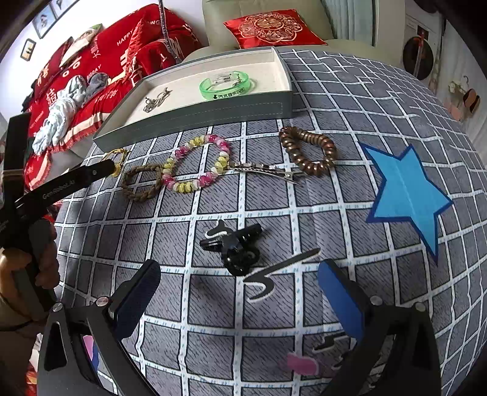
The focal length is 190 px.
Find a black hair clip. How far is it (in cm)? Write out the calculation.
Position in the image: (237, 249)
Edges: (229, 232), (242, 275)
Size in the image = √((242 - 229)² + (275 - 232)²) = 45 px
Physical size ≈ 3.0 cm
Depth = focal length · physical size / size in the image = 190 · 3.0 / 45 = 12.7 cm
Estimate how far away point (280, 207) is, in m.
0.14
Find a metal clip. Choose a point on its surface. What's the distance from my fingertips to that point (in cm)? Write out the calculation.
Where the fingertips would meet: pixel (240, 259), depth ≈ 12.9 cm
Metal clip: pixel (247, 167), depth ≈ 15.0 cm
Forward = object depth - fingertip depth = 15.0 - 12.9 = 2.1 cm
Right of the fingertips ≈ 0.6 cm
Down from the fingertips ≈ -7.0 cm
Straight-line distance = √(forward² + right² + down²) = √(2.1² + 0.6² + (-7.0)²) = 7.3 cm
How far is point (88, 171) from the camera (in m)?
0.13
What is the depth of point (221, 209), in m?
0.15
